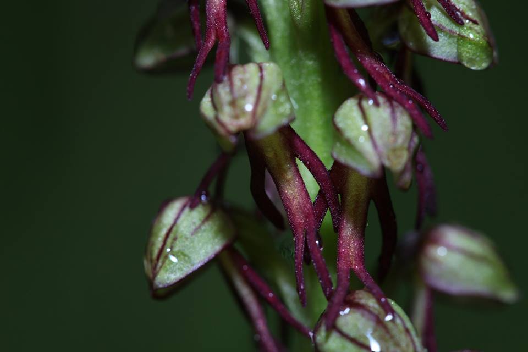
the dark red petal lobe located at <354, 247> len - 0.010 metres.
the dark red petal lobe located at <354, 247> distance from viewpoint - 0.095 metres.
